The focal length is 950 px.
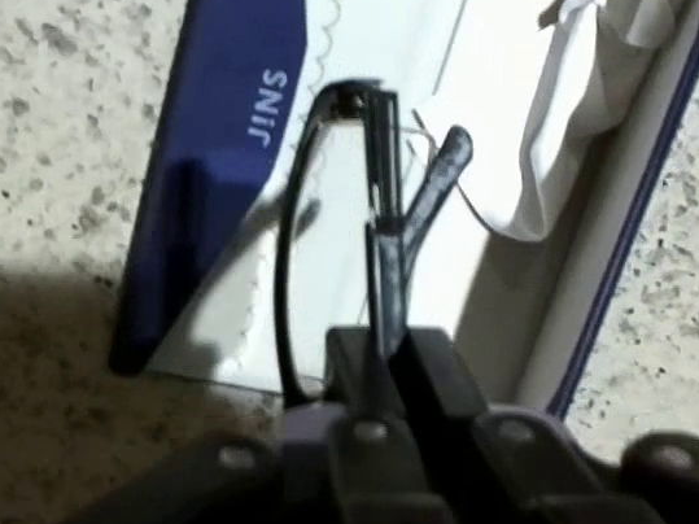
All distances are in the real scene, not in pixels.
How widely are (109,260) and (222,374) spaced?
5.0 centimetres

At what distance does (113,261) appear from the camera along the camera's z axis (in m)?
0.272

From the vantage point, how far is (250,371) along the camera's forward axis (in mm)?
293

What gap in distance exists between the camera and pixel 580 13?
0.265 metres

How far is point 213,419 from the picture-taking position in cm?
29.7

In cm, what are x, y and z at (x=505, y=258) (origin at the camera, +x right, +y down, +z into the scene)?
(4.6, -0.1, 29.7)

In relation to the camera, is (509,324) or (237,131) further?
(509,324)

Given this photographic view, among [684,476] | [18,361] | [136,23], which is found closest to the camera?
[684,476]

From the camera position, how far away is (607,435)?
0.328 m

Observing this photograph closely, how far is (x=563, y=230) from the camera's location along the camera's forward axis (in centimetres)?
29.3

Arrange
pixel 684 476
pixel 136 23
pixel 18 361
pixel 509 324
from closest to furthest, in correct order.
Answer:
pixel 684 476
pixel 136 23
pixel 18 361
pixel 509 324

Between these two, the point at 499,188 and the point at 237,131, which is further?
the point at 499,188

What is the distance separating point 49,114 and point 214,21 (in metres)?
0.052

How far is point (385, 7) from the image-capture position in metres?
0.266

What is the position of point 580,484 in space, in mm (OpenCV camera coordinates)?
(27, 27, 119)

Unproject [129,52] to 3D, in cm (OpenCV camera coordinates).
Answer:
(-6.0, -5.7, 25.4)

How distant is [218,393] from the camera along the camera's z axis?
0.965 ft

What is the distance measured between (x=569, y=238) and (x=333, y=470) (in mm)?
190

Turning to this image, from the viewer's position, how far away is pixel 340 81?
10.55 inches

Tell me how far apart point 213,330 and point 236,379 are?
0.063 feet

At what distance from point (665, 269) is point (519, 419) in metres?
0.196

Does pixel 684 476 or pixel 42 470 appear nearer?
pixel 684 476
